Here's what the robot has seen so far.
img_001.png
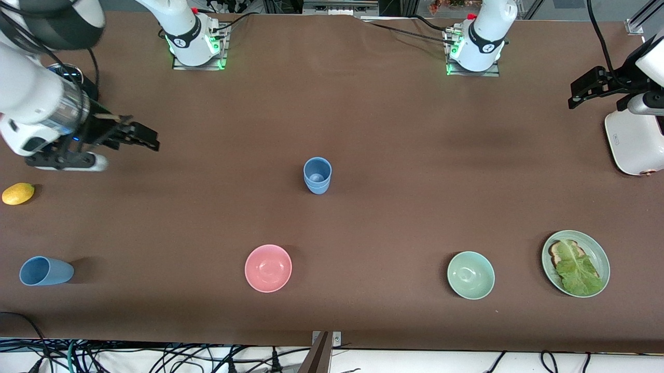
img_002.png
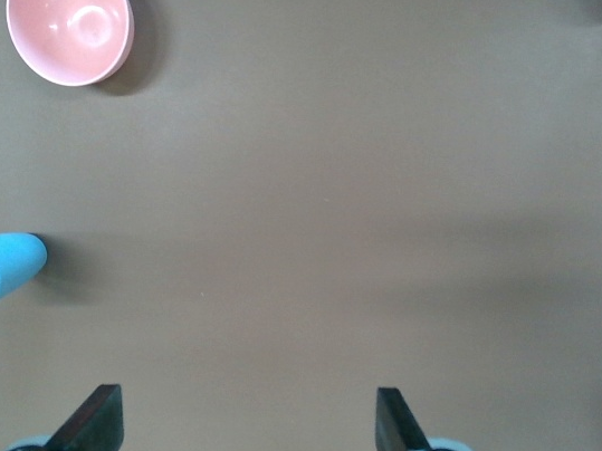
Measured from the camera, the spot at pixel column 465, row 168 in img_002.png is 51.2 centimetres away.
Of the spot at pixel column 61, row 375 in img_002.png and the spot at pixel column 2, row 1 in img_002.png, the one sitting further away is the spot at pixel column 61, row 375 in img_002.png.
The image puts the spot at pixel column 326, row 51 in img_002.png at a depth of 49.5 centimetres.
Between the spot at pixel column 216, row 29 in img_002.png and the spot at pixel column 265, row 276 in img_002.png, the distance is 29.9 centimetres.
